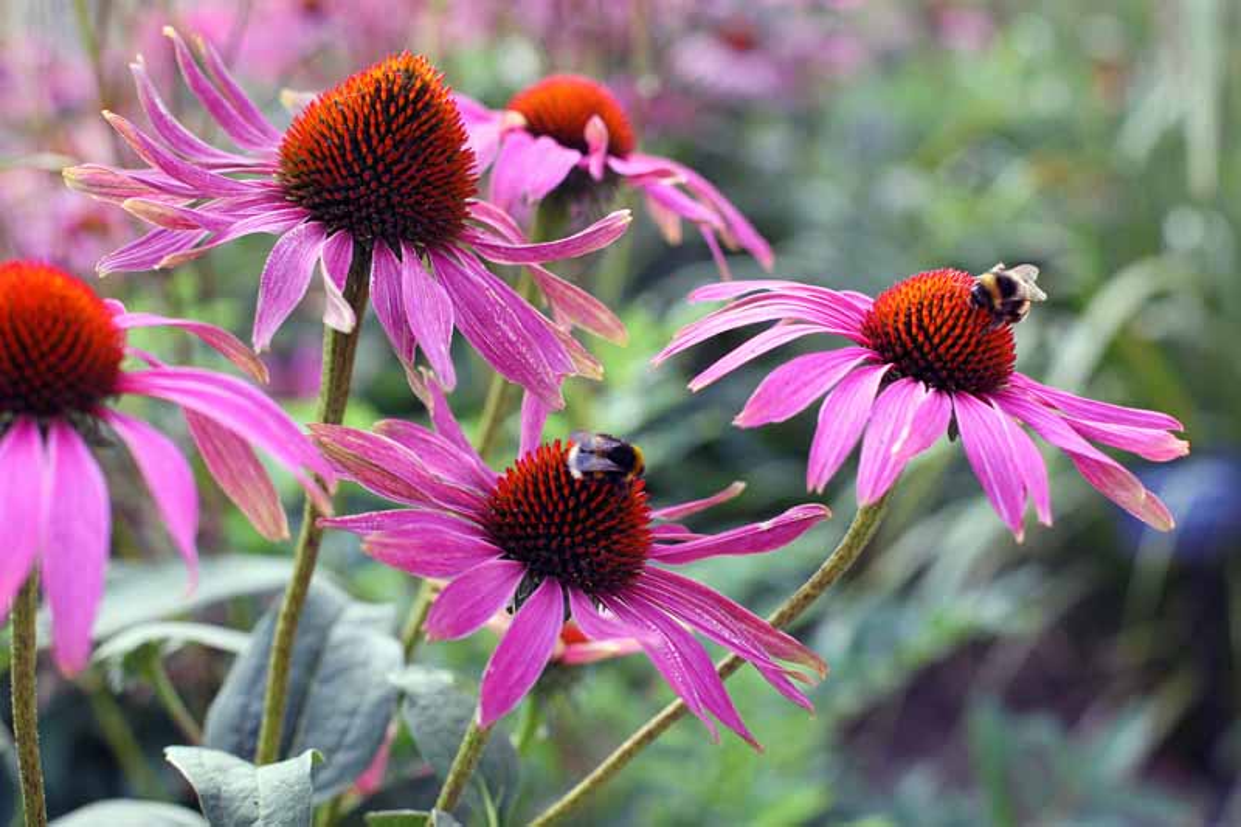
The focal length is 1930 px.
> What's the overall length of the narrow pink petal at (x=73, y=543), in cm?
Approx. 3.9 cm
> What gripper opening do I need for the narrow pink petal at (x=73, y=543), in cm?
Approx. 1.0 cm
> Which object, the narrow pink petal at (x=73, y=543) or the flower stem at (x=311, y=532), has more distance to the camera?
The flower stem
